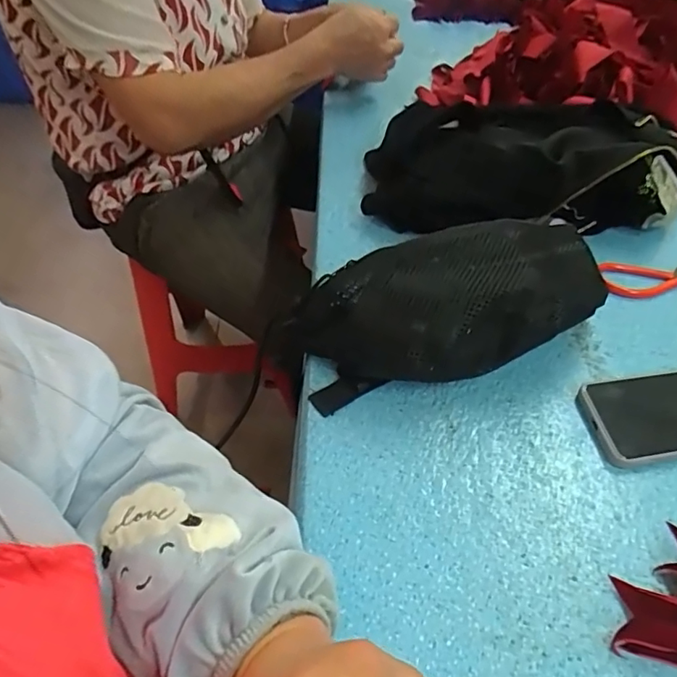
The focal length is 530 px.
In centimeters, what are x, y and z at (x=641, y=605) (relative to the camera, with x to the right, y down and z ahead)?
(18.4, 16.3, 28.8)

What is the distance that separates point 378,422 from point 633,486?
0.193 meters

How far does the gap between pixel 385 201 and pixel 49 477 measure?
409 mm

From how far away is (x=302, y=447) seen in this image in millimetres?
395

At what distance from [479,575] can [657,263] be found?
0.391 metres

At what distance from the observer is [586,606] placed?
29.6 centimetres

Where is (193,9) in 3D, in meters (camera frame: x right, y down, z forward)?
(-0.172, -0.406, 0.742)

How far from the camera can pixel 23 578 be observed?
0.211m

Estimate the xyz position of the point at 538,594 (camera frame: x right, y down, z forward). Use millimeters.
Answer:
(124, 160, 304)

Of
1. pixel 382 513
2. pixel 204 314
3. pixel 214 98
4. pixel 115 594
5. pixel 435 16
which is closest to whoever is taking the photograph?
pixel 115 594

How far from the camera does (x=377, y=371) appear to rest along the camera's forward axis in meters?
0.414

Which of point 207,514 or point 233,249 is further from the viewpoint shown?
point 233,249

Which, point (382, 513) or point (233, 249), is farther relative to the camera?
point (233, 249)

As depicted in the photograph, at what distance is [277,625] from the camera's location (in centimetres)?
24.3

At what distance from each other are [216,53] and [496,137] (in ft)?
1.407

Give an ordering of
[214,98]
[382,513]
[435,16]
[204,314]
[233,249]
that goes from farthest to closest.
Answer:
[204,314] → [435,16] → [233,249] → [214,98] → [382,513]

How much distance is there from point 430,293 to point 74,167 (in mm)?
656

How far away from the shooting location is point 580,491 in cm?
35.2

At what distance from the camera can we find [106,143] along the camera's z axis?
2.635ft

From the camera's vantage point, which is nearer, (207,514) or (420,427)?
(207,514)

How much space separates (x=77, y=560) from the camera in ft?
0.787

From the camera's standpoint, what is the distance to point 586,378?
0.423m

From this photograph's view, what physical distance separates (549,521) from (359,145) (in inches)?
21.31
